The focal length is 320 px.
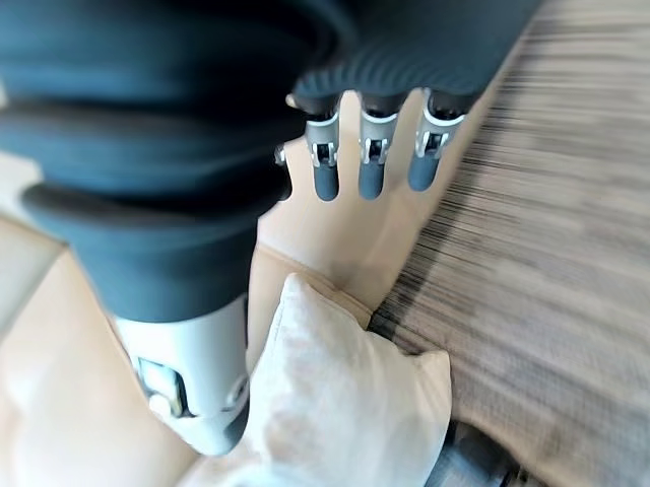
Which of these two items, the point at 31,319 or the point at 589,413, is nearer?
the point at 589,413

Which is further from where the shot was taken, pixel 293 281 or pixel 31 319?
pixel 31 319

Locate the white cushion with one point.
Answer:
(345,396)

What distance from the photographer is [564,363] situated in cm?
49.1

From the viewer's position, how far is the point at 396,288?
2.137 ft

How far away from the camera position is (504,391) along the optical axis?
51.2 centimetres

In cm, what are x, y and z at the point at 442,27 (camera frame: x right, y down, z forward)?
(2.7, -4.8, 6.6)

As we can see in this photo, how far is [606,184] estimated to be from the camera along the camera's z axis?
21.59 inches

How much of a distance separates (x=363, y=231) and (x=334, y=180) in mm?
445

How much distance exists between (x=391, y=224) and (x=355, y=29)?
2.157 feet

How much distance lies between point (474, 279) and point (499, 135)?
1.045 ft

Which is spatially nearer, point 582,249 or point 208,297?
point 208,297

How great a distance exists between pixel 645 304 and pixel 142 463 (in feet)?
2.359

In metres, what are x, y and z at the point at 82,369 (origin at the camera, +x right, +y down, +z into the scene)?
(-0.308, 0.151, 0.434)

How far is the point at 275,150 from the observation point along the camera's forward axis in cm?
6.8

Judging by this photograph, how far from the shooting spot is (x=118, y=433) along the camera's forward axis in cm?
38.8

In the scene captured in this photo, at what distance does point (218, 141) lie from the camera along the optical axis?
5.1 centimetres

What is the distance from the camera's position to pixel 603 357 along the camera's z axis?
47.1 centimetres
